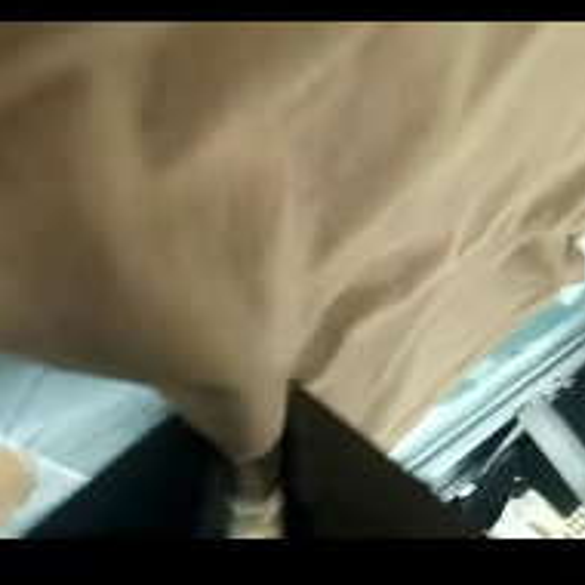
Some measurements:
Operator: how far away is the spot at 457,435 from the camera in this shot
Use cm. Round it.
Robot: The spot at 457,435 sits about 50 cm away.
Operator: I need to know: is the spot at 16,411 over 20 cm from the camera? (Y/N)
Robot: N
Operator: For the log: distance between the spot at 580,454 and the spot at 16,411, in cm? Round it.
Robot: Estimated: 51 cm.
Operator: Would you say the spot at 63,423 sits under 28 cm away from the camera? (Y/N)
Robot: Y
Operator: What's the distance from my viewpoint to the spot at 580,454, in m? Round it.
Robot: It's about 0.56 m away.
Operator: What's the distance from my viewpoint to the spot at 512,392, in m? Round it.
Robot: About 0.53 m from the camera.
